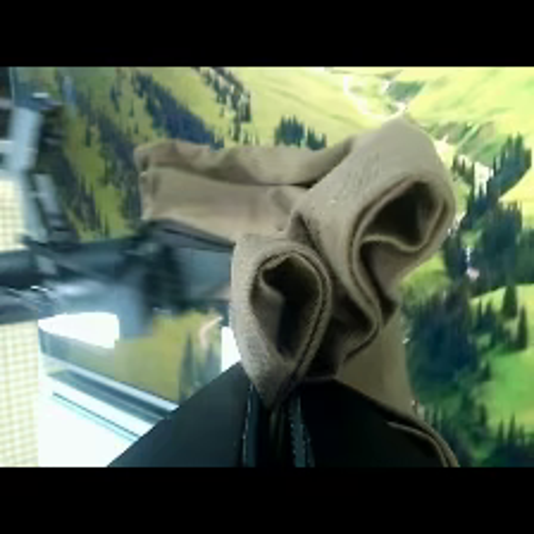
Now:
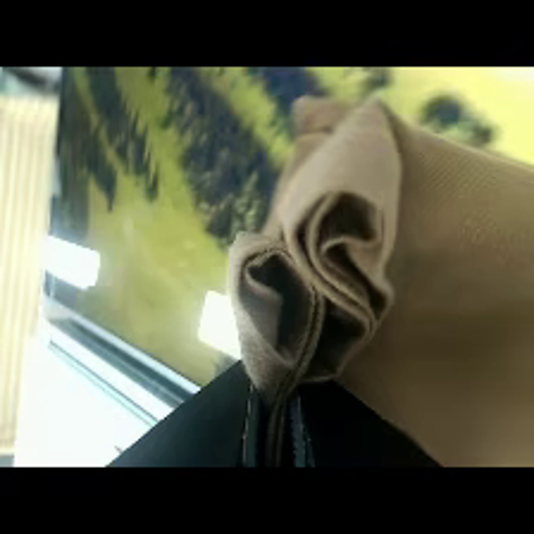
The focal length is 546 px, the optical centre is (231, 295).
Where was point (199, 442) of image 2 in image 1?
on the gripper
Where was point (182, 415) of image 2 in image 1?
on the gripper
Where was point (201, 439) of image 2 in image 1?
on the gripper
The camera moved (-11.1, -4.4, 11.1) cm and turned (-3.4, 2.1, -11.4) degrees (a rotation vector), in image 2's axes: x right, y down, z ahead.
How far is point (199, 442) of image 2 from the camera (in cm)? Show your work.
In image 1: it moves with the camera, so can't triangulate
Estimated depth ≈ 11.1 cm
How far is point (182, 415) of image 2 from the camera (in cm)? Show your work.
In image 1: it moves with the camera, so can't triangulate
Estimated depth ≈ 12.6 cm
